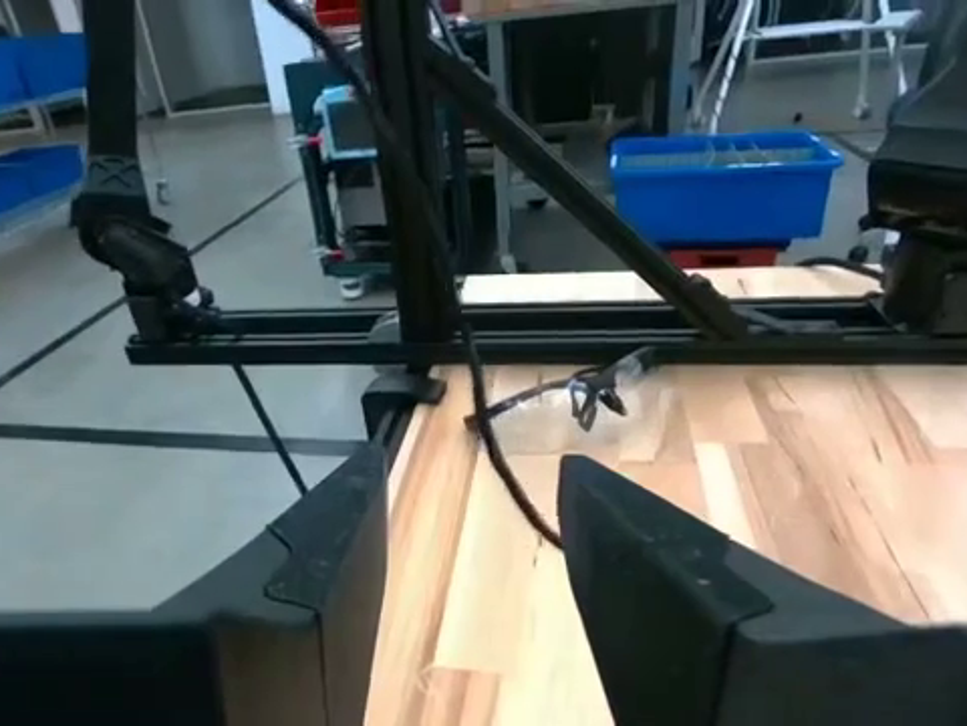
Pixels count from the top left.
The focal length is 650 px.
Input: Tell me if the black matt metal frame rail near (x=577, y=321) is further right than the fingers. Format: JSON
Output: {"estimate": true}
Input: How far away along the pointing direction is the black matt metal frame rail near (x=577, y=321) from the gripper fingertips? In centimeters, please. Format: JSON
Output: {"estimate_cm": 41.4}
